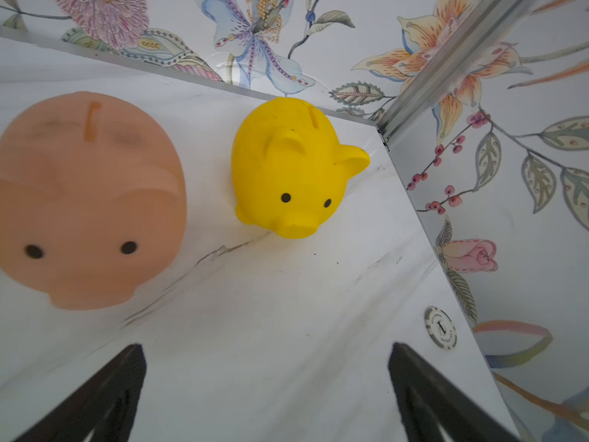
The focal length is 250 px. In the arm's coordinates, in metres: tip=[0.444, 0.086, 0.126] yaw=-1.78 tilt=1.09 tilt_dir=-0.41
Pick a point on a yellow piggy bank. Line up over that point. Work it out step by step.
Yellow piggy bank: pixel (292, 165)
Going straight down, the gripper lands at: (211, 379)
Offset right in the image ≈ 0.026 m
Offset up in the image ≈ 0.119 m
Image right, in the arm's axes = (cos(yaw), sin(yaw)) = (cos(-1.78), sin(-1.78)) = (-0.208, -0.978)
Image up, in the arm's axes = (-sin(yaw), cos(yaw)) = (0.978, -0.208)
Move = offset right × image right + offset up × image up = 0.026 × (-0.208, -0.978) + 0.119 × (0.978, -0.208) = (0.111, -0.050) m
Goal = tip + move = (0.444, 0.086) + (0.111, -0.050) = (0.555, 0.036) m
Distance to move = √(0.111² + (-0.050)²) = 0.122 m
Lined up already (within 0.02 m)? 0.122 ≥ 0.02, so no
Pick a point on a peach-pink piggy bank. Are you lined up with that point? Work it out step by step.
Peach-pink piggy bank: pixel (79, 187)
Going straight down, the gripper lands at: (211, 379)
Offset right in the image ≈ -0.084 m
Offset up in the image ≈ 0.059 m
Image right, in the arm's axes = (cos(yaw), sin(yaw)) = (cos(-1.78), sin(-1.78)) = (-0.208, -0.978)
Image up, in the arm's axes = (-sin(yaw), cos(yaw)) = (0.978, -0.208)
Move = offset right × image right + offset up × image up = -0.084 × (-0.208, -0.978) + 0.059 × (0.978, -0.208) = (0.075, 0.070) m
Goal = tip + move = (0.444, 0.086) + (0.075, 0.070) = (0.519, 0.156) m
Distance to move = √(0.075² + 0.070²) = 0.103 m
Lined up (within 0.02 m)? 0.103 ≥ 0.02, so no
